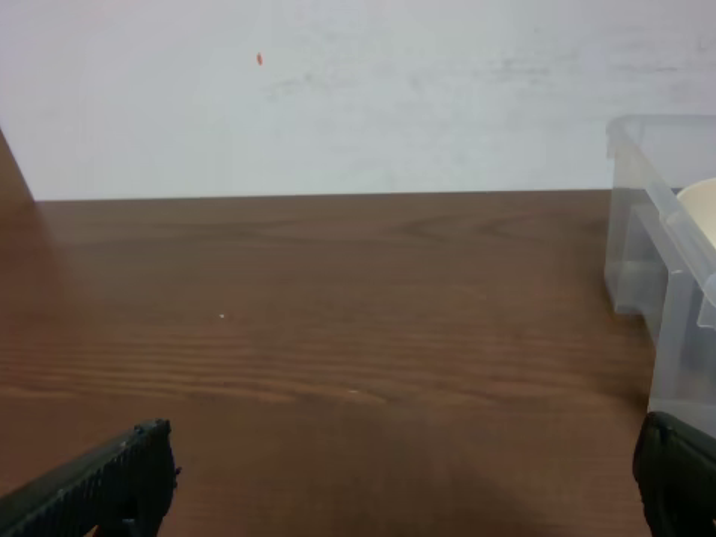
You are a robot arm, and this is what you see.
(1) Depth of the spot at pixel (157, 278) from the viewer?
1) 48.9 centimeters
2) 34.4 centimeters
3) 69.5 centimeters
4) 24.2 centimeters
Solution: 1
(2) Depth of the spot at pixel (512, 357) from the viewer?
1) 237.8 centimeters
2) 125.2 centimeters
3) 34.7 centimeters
4) 65.9 centimeters
Solution: 3
(3) Depth of the spot at pixel (622, 388) from the viewer?
1) 20.7 centimeters
2) 31.1 centimeters
Solution: 2
(4) Depth of the spot at pixel (497, 178) from the viewer?
1) 41.8 centimeters
2) 58.8 centimeters
Solution: 2
(5) Depth of the spot at pixel (387, 127) from the viewer?
1) 57.3 centimeters
2) 176.5 centimeters
3) 100.5 centimeters
Solution: 1
(6) Depth of the spot at pixel (170, 357) from the viewer?
1) 38.5 centimeters
2) 75.7 centimeters
Solution: 1
(7) So how far away from us is the spot at pixel (591, 333) in this picture?
1) 109.5 centimeters
2) 36.1 centimeters
3) 62.8 centimeters
4) 20.7 centimeters
Solution: 2
